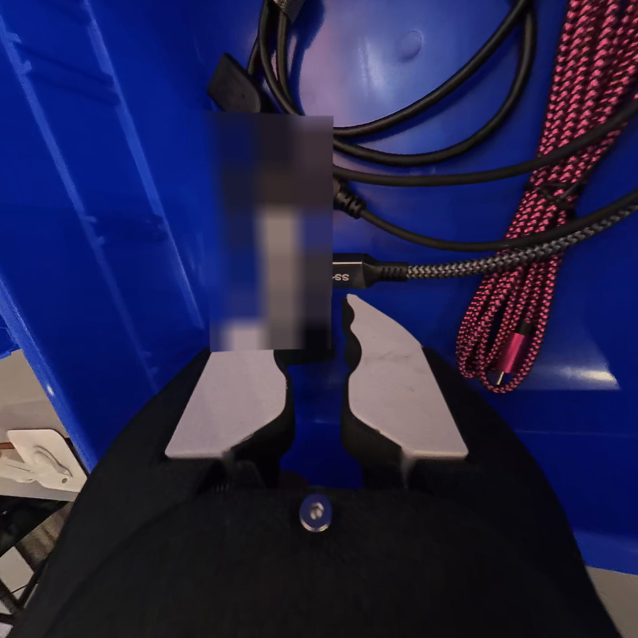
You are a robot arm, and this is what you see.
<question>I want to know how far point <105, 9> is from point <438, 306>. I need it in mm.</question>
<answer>162 millimeters</answer>
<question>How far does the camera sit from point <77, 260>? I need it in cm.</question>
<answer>8.3 centimeters</answer>
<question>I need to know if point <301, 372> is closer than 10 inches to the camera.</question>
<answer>yes</answer>
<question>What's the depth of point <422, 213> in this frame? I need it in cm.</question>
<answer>12.2 centimeters</answer>
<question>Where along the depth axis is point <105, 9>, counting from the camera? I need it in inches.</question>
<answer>3.5 inches</answer>
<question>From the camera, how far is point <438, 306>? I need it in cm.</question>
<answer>13.2 centimeters</answer>
